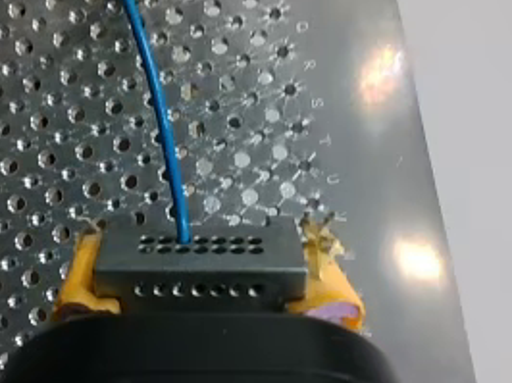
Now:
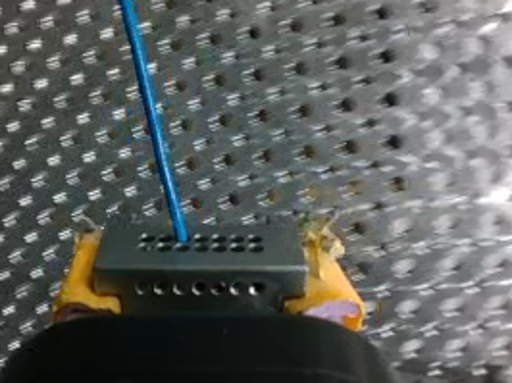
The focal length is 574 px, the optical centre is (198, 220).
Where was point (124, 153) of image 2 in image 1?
out of view
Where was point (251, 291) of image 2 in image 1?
moved
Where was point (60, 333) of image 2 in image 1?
on the gripper
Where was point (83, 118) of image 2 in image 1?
out of view
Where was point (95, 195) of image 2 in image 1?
out of view
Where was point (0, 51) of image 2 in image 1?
out of view
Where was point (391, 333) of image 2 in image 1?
out of view
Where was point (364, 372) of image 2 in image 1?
on the gripper
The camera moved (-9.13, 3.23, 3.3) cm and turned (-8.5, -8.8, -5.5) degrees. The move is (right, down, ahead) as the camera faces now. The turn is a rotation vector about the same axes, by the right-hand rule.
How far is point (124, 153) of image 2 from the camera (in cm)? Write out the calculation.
Match in image 1: out of view, so can't triangulate
Estimated depth ~ 30.0 cm
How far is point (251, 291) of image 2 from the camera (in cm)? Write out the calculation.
Match in image 1: it moved, so can't triangulate
Estimated depth ~ 11.7 cm
